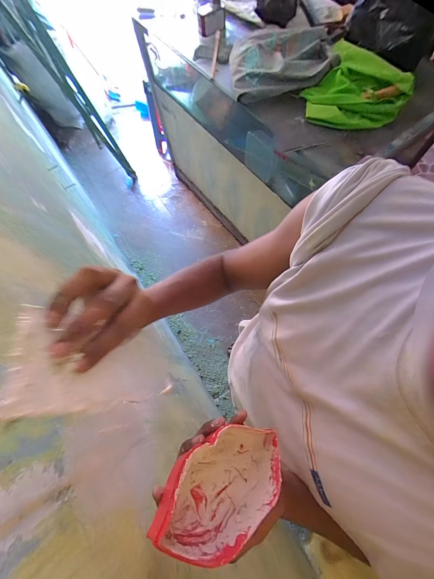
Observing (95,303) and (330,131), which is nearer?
(95,303)

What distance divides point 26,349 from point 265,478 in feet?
0.89

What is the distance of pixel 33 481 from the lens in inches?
5.91

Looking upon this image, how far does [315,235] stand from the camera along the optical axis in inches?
9.47

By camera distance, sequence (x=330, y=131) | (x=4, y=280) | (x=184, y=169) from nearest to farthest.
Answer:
1. (x=4, y=280)
2. (x=330, y=131)
3. (x=184, y=169)

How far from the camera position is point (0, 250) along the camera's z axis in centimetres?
29.5

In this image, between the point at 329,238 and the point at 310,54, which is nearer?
the point at 329,238

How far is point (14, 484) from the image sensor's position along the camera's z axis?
13.8cm

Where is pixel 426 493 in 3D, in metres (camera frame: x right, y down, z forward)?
(0.153, 0.151, 0.167)

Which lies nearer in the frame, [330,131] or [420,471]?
[420,471]

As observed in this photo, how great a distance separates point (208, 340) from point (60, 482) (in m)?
1.41

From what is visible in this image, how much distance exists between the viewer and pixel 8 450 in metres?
0.15

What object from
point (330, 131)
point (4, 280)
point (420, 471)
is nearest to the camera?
point (420, 471)

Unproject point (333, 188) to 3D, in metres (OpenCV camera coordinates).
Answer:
(0.110, -0.094, 0.238)

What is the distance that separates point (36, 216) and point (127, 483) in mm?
526

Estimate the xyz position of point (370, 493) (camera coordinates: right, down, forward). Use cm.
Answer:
(13.5, 18.1, 20.1)

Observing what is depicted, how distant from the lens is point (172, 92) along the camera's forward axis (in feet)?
4.59

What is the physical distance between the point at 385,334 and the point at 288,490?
26.3 cm

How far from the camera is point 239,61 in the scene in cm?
97.4

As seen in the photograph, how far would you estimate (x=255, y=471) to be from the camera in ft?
0.88

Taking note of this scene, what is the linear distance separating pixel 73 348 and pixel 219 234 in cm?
174.0

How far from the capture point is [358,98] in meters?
0.88

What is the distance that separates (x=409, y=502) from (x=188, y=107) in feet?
5.56
